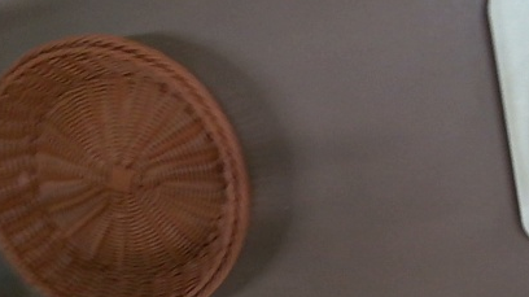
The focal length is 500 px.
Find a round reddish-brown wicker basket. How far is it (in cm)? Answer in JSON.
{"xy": [110, 178], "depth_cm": 52.9}
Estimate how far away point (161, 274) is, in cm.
54.9
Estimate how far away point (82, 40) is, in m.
0.459
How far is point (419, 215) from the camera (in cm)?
51.2
